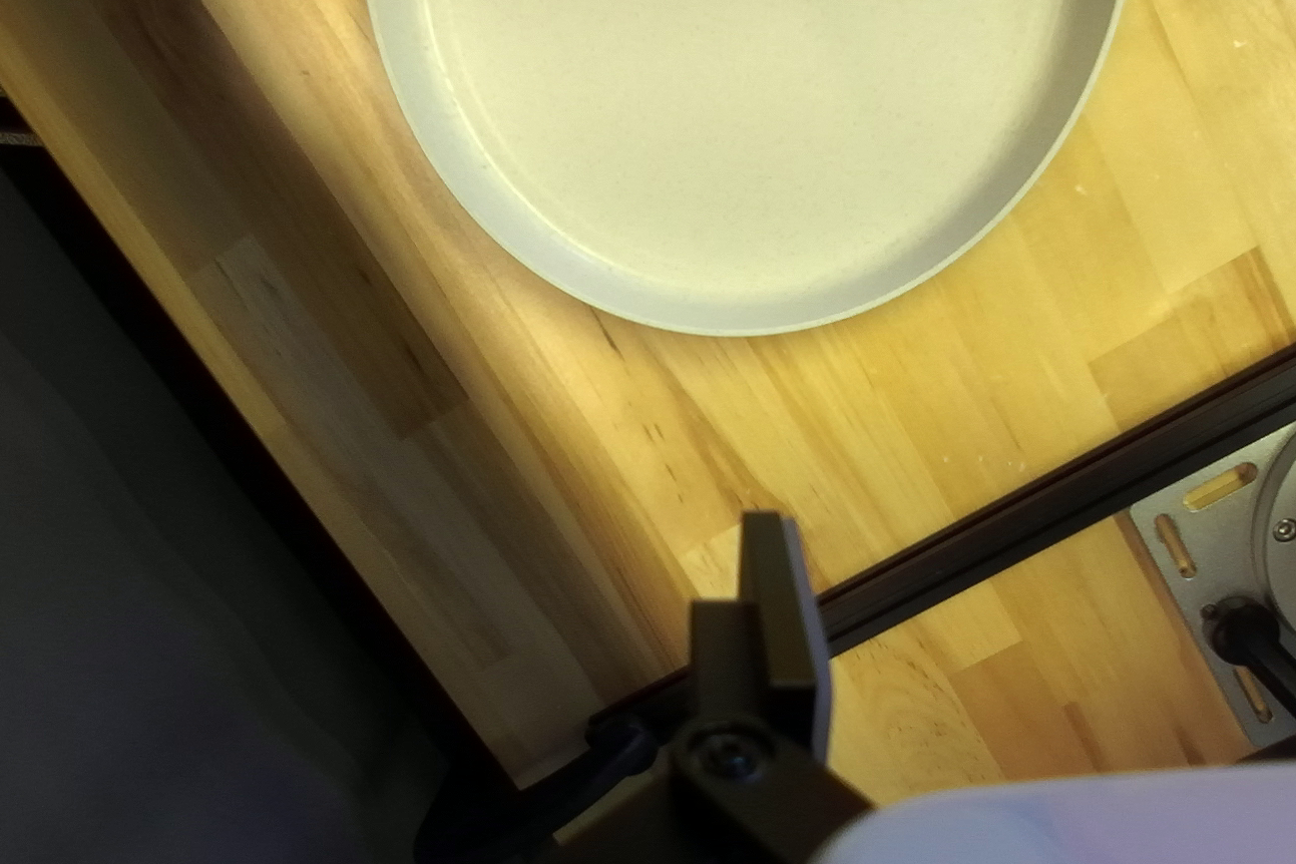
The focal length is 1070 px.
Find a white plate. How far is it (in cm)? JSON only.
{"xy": [734, 158], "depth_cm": 38.2}
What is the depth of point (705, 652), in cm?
12.6
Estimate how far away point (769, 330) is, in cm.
39.2
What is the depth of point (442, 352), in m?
0.417
